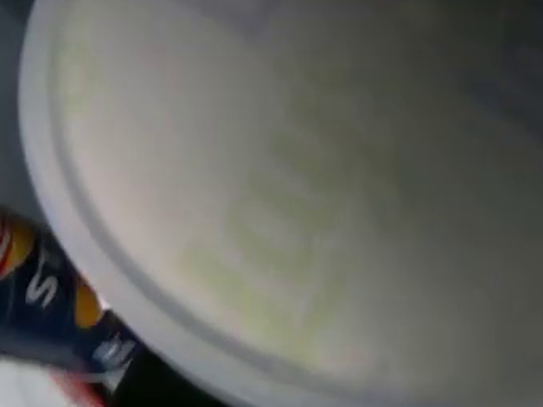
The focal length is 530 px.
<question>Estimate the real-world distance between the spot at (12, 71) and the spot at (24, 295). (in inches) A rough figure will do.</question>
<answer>11 inches.</answer>
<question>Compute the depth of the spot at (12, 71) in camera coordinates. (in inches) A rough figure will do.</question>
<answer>16 inches.</answer>
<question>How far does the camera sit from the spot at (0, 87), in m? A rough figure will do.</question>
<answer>0.40 meters.</answer>
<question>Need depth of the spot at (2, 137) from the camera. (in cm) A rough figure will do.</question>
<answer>38 centimeters.</answer>
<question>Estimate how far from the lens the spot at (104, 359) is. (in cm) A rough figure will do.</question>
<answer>23 centimeters.</answer>
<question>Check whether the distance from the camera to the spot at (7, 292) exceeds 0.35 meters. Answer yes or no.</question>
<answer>No.</answer>
